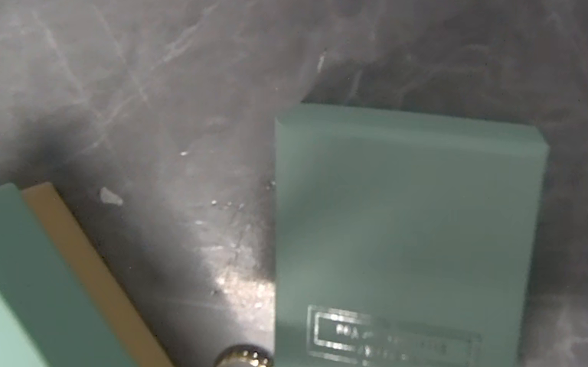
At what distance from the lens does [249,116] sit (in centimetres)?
11.9

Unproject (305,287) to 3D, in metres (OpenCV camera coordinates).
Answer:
(0.003, 0.019, 0.106)

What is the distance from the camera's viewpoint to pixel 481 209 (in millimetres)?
91

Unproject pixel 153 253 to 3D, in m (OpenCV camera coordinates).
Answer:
(-0.034, 0.016, 0.137)

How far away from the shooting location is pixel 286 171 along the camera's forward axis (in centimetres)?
10.1

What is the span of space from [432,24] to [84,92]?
0.276 feet

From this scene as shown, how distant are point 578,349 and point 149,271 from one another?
0.339ft

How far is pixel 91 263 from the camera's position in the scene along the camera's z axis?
13.7cm

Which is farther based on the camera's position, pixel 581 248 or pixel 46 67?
pixel 46 67

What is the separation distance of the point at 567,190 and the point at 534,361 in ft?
0.123

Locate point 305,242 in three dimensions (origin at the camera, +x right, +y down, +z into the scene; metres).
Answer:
(0.003, 0.011, 0.103)

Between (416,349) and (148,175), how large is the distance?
0.074 metres

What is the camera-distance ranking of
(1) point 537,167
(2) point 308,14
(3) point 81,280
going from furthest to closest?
1. (3) point 81,280
2. (2) point 308,14
3. (1) point 537,167

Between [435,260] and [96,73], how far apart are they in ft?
0.291

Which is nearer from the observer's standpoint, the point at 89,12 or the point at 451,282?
the point at 451,282

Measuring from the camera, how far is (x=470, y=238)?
93 millimetres

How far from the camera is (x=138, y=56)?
0.407ft

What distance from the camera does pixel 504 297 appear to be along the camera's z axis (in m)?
0.094

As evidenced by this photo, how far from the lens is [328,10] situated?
4.23 inches

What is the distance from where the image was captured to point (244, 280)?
13.1cm

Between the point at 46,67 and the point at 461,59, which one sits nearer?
the point at 461,59

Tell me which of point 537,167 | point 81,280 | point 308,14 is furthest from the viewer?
point 81,280

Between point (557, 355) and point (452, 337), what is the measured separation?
0.103ft
